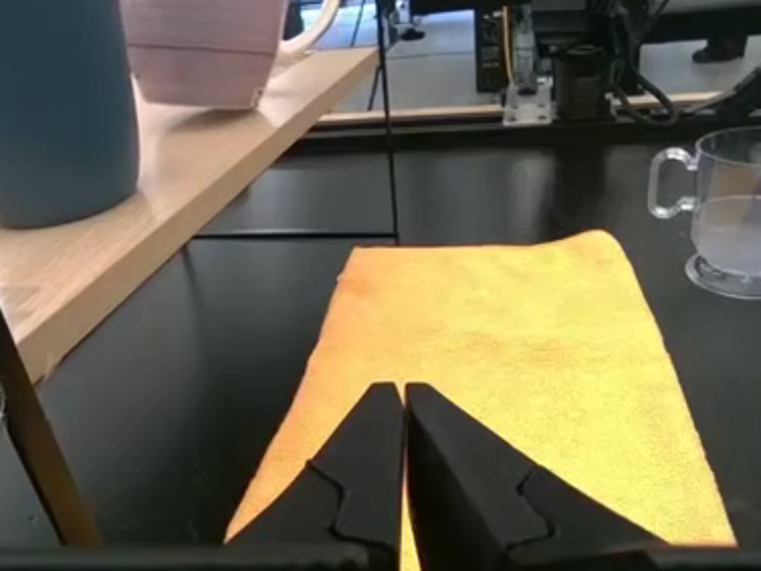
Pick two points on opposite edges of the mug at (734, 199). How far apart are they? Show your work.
Actual size: about 10.5 cm
Edge pixels: (709, 288), (756, 128)
Apparent size = sqrt((756 - 709)^2 + (288 - 128)^2) = 167 px
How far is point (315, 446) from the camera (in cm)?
31.1
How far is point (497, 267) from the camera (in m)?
0.444
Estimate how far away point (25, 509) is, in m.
0.306
